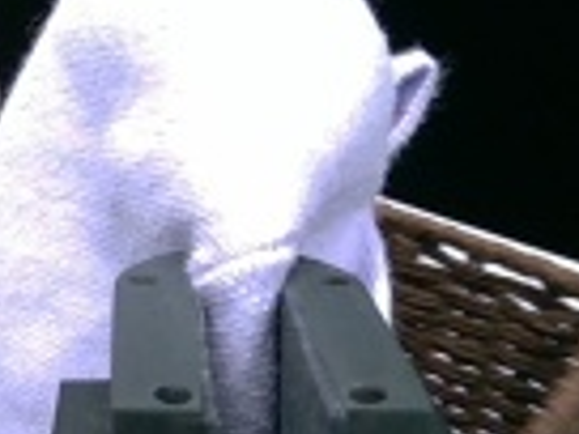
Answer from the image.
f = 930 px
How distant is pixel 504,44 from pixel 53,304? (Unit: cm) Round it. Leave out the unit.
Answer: 127
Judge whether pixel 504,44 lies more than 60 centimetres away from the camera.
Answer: Yes.
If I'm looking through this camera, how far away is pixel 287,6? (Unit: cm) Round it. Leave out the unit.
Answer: 13
